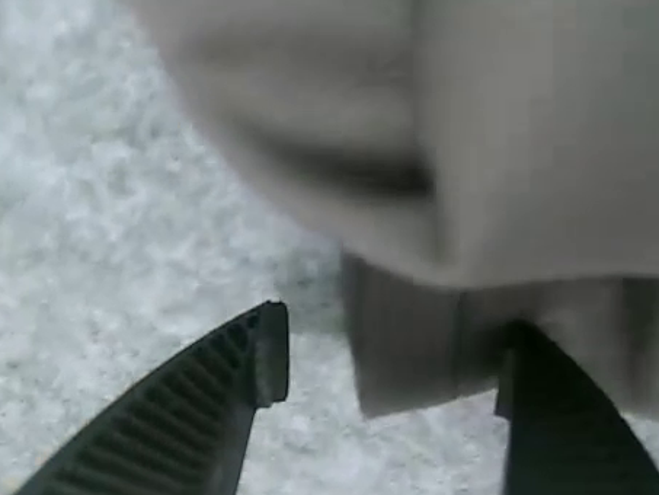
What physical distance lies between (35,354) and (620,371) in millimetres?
118

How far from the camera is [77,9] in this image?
95mm

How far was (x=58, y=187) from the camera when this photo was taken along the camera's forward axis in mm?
114

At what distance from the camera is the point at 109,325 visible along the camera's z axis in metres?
0.14

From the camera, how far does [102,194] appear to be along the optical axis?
4.50 inches

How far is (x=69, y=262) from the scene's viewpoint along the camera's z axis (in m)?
0.12

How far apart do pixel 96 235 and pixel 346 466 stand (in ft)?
0.26

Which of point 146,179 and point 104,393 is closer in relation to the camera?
point 146,179

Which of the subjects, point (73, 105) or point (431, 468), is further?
point (431, 468)

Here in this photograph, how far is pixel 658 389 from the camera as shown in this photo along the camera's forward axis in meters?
0.12

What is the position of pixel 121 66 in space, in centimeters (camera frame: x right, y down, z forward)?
(-3.2, -2.8, 9.9)

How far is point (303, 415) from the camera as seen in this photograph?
0.15m

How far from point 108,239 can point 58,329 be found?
0.095ft

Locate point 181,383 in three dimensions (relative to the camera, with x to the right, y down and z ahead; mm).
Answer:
(-24, 22, 106)

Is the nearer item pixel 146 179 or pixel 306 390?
pixel 146 179

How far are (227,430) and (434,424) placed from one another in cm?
5.9

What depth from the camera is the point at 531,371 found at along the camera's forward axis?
0.358ft

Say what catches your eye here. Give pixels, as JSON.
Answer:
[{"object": "olive shirt", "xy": [511, 85]}]
